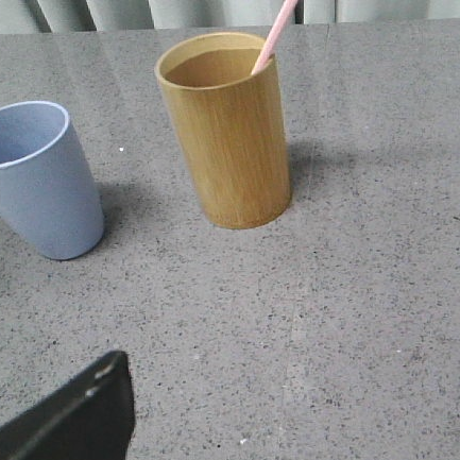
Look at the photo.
Imagine arms parked at each side of the frame. Which arm, left or right, would need to stretch more to reach the blue cup? Right
Would you be wrong to say the blue cup is in neither the centre nor the right of the picture? No
